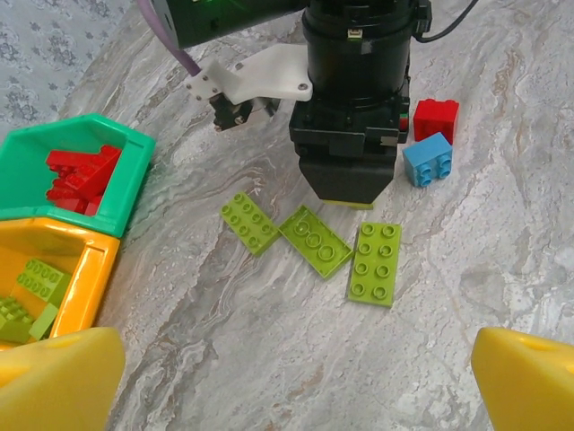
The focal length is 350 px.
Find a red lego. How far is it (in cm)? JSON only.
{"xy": [91, 179], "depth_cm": 37.2}
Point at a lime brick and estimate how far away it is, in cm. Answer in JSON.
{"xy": [373, 276], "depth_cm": 26.3}
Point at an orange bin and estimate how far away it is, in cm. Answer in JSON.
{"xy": [22, 237], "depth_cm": 35.1}
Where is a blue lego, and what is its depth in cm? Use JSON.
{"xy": [427, 157], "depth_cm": 26.6}
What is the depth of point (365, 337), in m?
0.256
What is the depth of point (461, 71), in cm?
32.6
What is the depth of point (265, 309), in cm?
29.3
